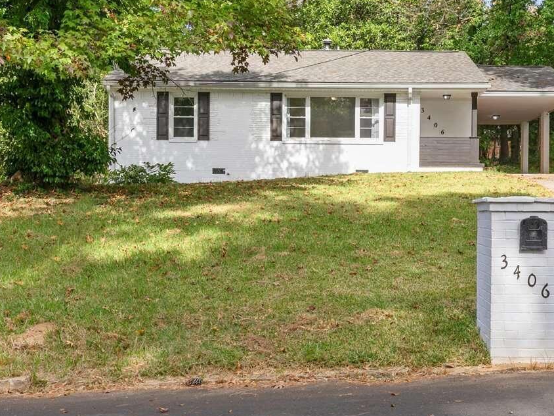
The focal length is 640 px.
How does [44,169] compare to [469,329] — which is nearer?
[469,329]

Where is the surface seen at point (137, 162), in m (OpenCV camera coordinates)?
(-4.16, -1.36, 19.34)

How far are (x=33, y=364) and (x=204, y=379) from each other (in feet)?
4.87

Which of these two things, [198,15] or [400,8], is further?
[400,8]

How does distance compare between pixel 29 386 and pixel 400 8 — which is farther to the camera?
pixel 400 8

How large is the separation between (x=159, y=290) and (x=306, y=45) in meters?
18.6

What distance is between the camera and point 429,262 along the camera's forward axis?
800 centimetres

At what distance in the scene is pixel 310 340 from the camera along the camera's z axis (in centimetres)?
566

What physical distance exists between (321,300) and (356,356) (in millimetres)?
1390

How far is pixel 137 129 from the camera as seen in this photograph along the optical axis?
19.4 meters

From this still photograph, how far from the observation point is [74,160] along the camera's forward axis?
13062mm

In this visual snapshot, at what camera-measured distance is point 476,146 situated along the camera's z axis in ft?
61.6

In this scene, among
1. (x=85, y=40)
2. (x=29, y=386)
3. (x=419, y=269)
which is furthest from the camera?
(x=85, y=40)

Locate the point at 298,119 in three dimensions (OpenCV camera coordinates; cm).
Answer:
(68, -269, 1940)

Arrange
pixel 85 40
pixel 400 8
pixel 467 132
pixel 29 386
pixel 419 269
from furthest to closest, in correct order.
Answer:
pixel 400 8 → pixel 467 132 → pixel 85 40 → pixel 419 269 → pixel 29 386

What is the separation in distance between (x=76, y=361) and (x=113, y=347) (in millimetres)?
336

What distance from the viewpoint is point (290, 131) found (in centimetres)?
1936

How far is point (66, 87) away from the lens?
516 inches

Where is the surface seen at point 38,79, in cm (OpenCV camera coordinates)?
(-466, -251, 1275)

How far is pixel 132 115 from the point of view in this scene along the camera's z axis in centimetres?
1939

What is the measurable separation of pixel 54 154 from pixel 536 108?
16.9m

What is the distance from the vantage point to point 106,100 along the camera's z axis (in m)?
24.8

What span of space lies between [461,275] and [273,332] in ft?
8.90
